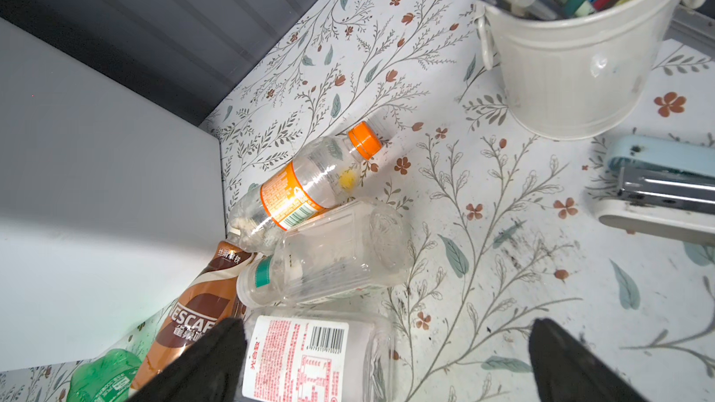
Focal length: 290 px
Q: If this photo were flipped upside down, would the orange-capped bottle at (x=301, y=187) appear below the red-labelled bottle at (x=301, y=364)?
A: yes
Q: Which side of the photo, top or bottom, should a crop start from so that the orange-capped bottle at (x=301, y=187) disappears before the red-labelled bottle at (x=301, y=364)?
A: top
